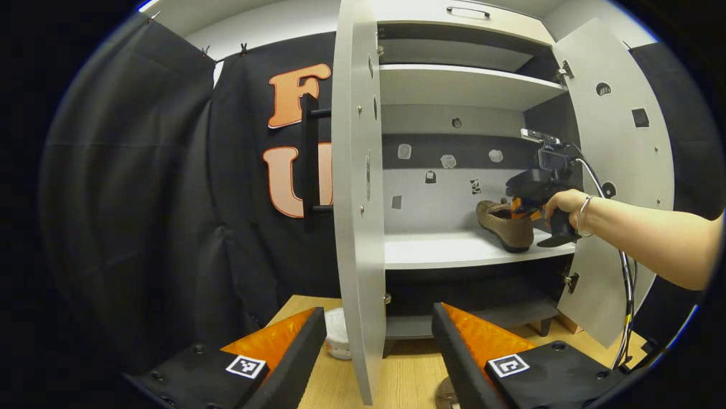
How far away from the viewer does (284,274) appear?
0.886m

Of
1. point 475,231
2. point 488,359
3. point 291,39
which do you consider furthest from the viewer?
point 291,39

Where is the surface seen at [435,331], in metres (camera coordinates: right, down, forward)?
(0.046, 0.095, 0.125)

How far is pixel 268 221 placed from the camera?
85.9cm

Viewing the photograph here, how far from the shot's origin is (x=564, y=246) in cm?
34.2

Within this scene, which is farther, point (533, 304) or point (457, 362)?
point (533, 304)

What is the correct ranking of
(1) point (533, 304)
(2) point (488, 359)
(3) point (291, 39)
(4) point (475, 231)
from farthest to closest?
(3) point (291, 39), (4) point (475, 231), (1) point (533, 304), (2) point (488, 359)

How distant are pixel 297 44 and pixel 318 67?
235 mm

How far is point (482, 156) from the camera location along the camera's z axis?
0.659 meters

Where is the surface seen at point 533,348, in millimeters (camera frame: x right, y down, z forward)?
(71, 71, 58)

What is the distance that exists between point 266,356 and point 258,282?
93.5cm

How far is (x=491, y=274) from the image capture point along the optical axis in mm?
621

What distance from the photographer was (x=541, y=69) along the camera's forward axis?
405mm

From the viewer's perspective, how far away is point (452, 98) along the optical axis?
0.583 meters

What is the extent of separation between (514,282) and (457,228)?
274mm

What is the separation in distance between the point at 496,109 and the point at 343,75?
2.401ft

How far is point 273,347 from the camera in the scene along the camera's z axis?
0.086 metres

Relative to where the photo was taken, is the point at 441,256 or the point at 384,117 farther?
the point at 384,117

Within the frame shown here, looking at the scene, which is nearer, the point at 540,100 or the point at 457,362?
the point at 457,362

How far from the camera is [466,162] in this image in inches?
26.27

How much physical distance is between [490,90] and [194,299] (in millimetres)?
1249

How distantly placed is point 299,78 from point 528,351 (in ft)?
3.468

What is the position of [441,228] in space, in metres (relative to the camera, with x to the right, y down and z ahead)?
(0.249, 0.088, 0.690)
